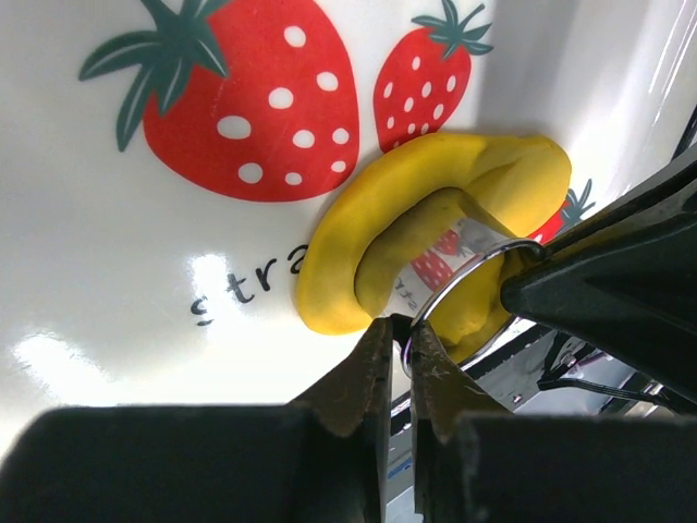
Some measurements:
left or right the white strawberry-print tray seen at <150, 157> ... Left.
